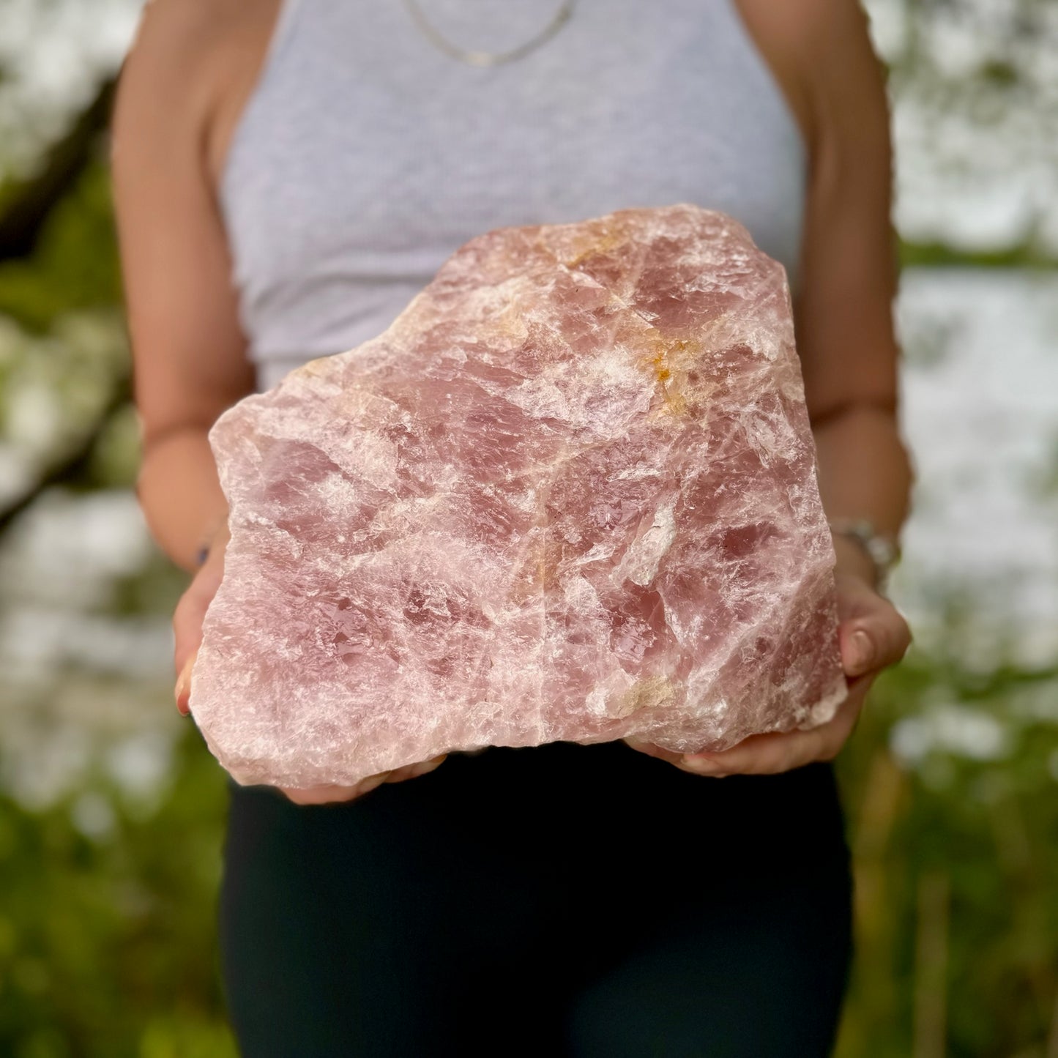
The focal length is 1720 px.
Input: How far is the beaded bracelet @ (870, 545) from me, looking through this camera?
Output: about 876 millimeters
Input: What's the distance from my viewpoint to the large pink crystal @ (529, 516)?
Output: about 724 millimeters
Input: How far away from the viewer does the spot at (344, 42) sit?
Output: about 853 millimeters
Input: depth from camera for the spot at (387, 75)
Output: about 848 millimeters
Input: how far is the beaded bracelet @ (870, 545) from the large pink crystal @ (529, 516) in real life
Output: about 231 millimeters
Input: Distance of the spot at (542, 879) from the lens?
Output: about 781 millimeters
